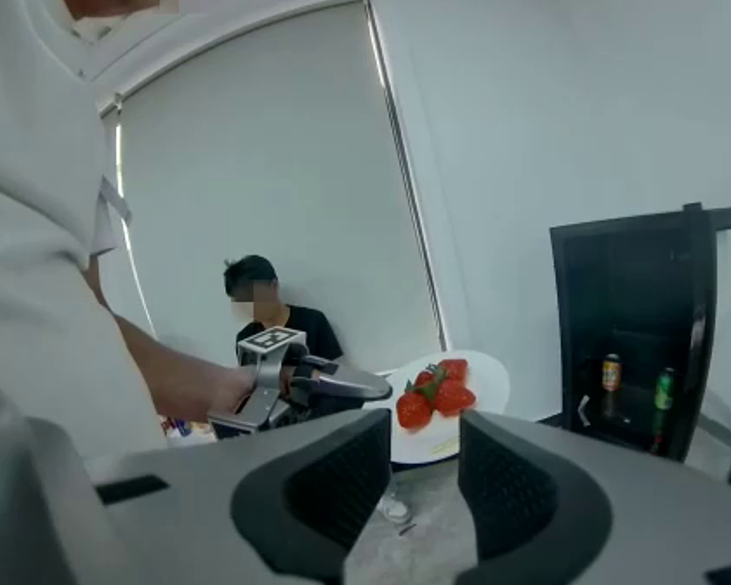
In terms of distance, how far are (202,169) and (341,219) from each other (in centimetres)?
85.7

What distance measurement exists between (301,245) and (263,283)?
0.932 ft

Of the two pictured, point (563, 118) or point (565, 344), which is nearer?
point (565, 344)

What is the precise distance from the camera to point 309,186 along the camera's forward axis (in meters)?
1.245

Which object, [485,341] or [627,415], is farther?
[485,341]

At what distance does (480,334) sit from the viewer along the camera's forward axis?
1.086 m

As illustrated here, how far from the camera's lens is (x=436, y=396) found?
222 millimetres

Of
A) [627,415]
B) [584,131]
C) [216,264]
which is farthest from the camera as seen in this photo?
[216,264]

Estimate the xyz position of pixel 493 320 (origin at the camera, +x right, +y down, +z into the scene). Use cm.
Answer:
(56.7, 12.8, 106.6)

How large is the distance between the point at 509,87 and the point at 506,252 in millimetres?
775

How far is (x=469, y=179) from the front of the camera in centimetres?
98.2

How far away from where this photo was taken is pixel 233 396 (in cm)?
26.4

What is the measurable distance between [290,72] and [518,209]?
1357mm

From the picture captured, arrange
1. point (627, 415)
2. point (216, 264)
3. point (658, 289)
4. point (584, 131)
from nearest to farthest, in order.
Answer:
point (658, 289) → point (627, 415) → point (584, 131) → point (216, 264)

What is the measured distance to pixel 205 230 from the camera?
4.479 ft

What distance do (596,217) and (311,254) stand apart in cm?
140.1

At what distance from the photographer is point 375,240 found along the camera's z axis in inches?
48.86

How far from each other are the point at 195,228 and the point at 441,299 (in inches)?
53.46

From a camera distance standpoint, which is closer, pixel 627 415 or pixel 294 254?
pixel 627 415

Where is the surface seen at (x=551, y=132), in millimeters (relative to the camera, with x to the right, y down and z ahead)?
(800, -741, 873)

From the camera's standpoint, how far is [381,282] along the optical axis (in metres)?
1.272

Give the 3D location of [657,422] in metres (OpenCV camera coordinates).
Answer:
(0.906, 0.446, 0.463)

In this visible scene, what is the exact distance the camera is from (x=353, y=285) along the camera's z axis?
1295 millimetres
